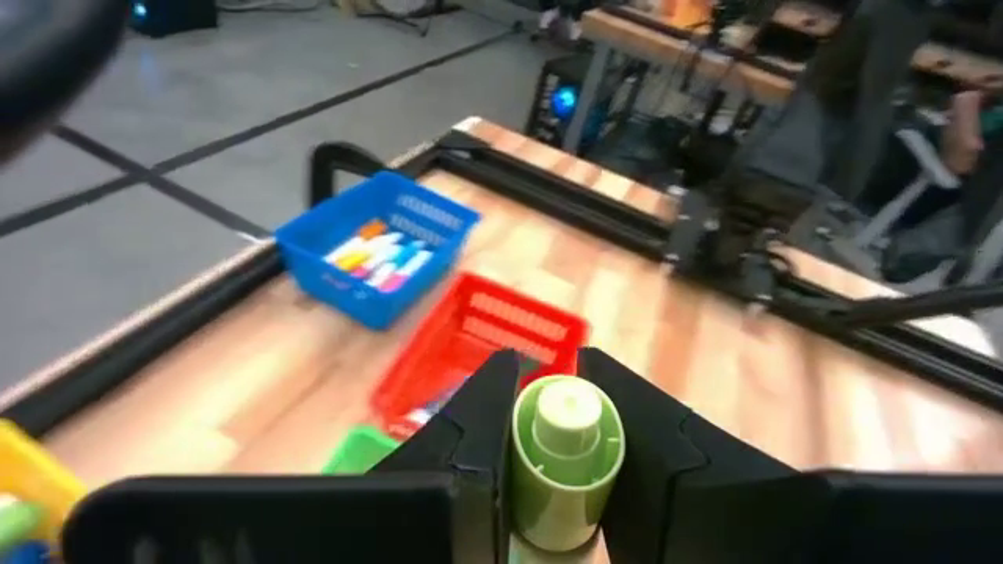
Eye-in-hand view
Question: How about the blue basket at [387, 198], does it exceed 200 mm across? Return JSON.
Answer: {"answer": false}

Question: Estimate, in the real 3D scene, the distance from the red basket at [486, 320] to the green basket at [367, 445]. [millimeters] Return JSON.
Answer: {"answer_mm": 164}

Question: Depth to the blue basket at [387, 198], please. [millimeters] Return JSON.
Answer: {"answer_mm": 506}

